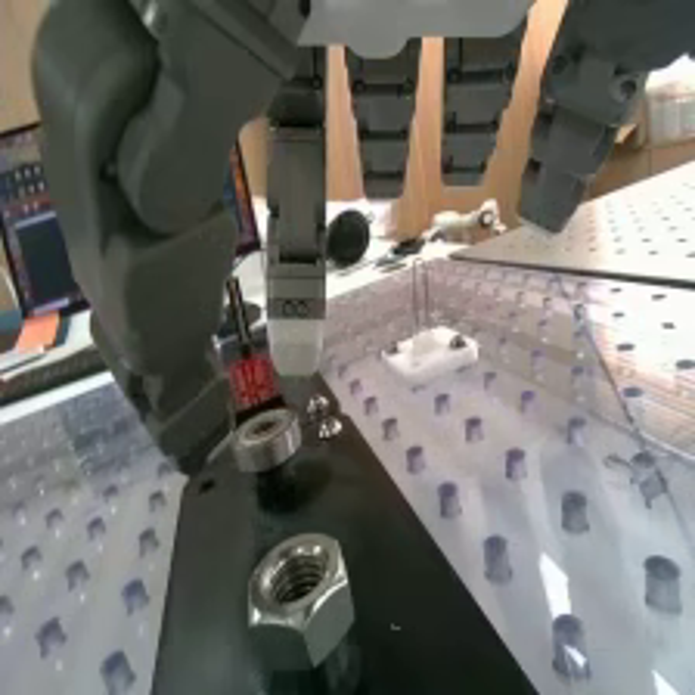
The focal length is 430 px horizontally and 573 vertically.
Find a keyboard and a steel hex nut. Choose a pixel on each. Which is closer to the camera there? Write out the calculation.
Keyboard: pixel (85, 364), depth ≈ 79.1 cm
Steel hex nut: pixel (314, 603), depth ≈ 7.3 cm
Compare the depths: 7.3 < 79.1
Answer: steel hex nut
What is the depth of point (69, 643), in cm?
12.2
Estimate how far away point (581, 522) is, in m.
0.107
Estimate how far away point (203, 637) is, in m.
0.097
